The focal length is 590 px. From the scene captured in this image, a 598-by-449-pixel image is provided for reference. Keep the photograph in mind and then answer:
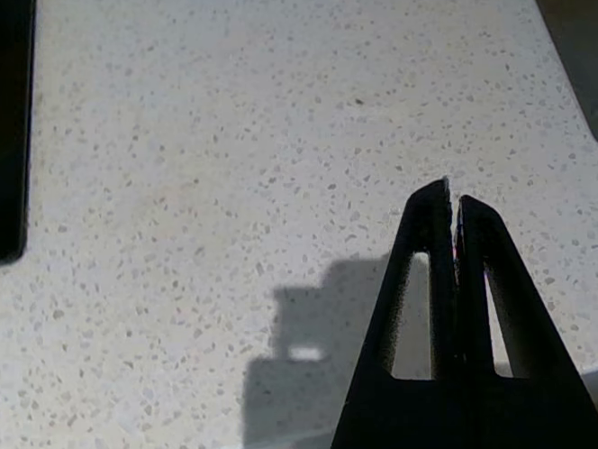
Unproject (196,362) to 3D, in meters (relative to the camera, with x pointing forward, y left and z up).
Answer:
(0.271, 0.044, -0.062)

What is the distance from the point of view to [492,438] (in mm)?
74

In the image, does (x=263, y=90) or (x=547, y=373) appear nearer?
(x=547, y=373)

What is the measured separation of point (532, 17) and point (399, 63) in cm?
8.6

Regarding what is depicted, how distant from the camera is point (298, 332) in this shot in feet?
0.884

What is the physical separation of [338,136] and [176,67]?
10.2 centimetres

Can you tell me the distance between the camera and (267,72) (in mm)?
332

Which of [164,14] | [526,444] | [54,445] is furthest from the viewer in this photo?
[164,14]

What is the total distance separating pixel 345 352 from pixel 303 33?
0.183m

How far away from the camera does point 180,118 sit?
32.6 centimetres

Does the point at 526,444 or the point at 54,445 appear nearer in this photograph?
the point at 526,444

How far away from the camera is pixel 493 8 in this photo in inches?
13.16

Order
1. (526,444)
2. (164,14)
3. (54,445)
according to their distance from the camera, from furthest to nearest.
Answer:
(164,14), (54,445), (526,444)

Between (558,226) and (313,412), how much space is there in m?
0.144

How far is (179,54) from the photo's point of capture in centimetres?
34.4

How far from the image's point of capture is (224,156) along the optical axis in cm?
31.3

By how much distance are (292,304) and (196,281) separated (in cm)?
4.7

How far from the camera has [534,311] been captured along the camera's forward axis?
9.3 centimetres

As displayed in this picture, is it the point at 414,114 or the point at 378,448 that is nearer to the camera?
the point at 378,448

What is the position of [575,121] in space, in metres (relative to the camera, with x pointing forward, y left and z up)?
(0.295, -0.146, 0.055)

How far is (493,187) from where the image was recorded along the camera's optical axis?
284 millimetres

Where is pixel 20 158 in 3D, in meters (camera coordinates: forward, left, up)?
(0.326, 0.140, 0.034)

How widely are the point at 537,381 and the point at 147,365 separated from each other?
8.69 inches
